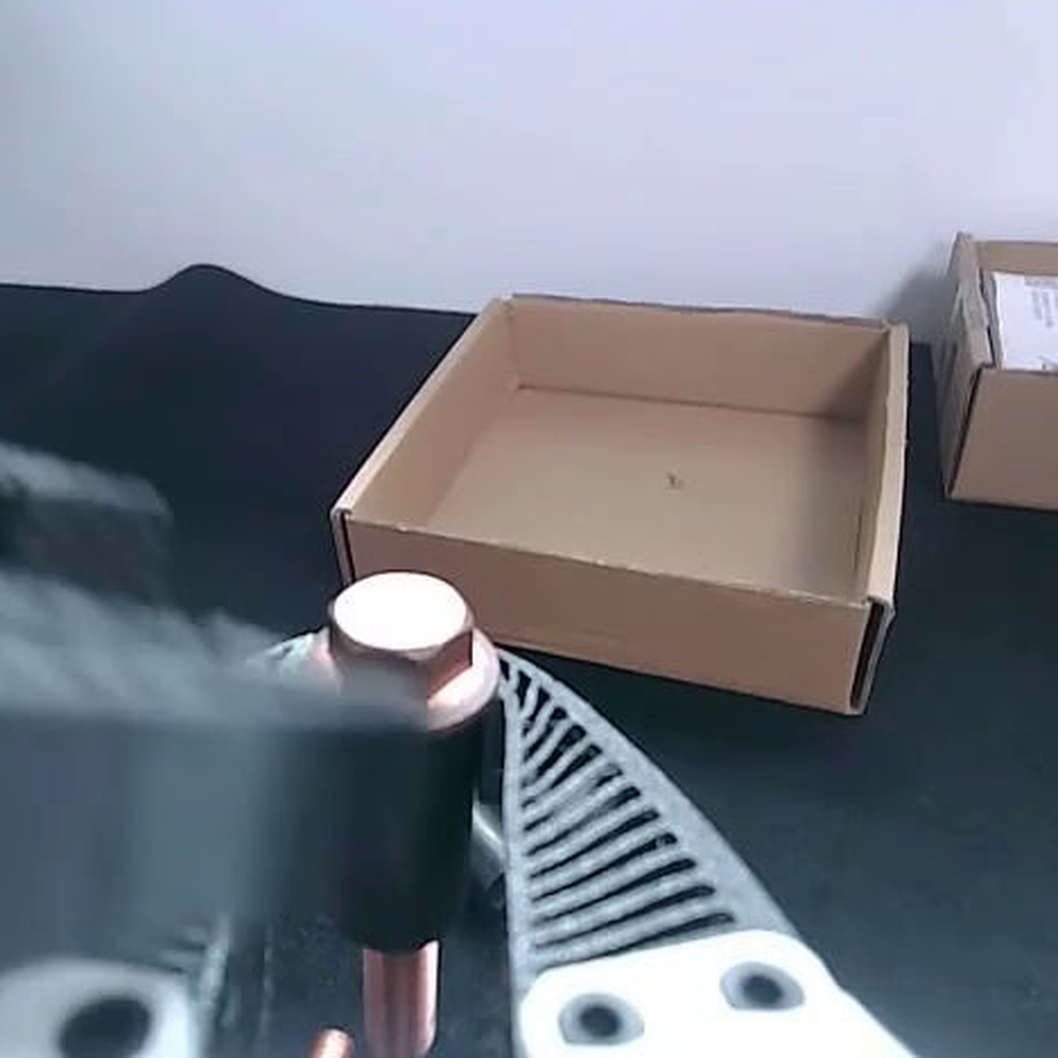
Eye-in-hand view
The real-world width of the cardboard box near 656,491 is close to 151 mm.
